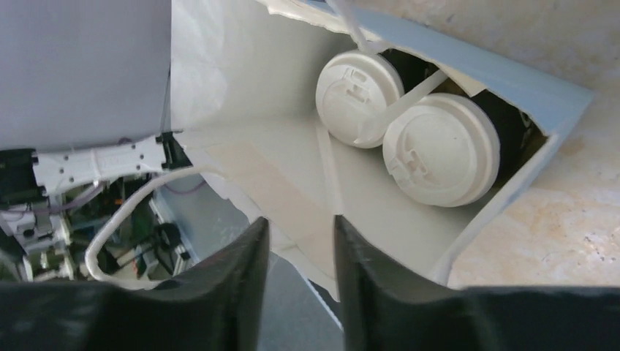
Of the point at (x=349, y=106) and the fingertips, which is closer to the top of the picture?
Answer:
the point at (x=349, y=106)
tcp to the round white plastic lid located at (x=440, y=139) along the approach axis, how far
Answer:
~0.087 m
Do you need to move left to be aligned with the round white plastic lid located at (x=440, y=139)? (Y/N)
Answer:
N
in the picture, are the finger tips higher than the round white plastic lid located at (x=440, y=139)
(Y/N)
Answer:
N
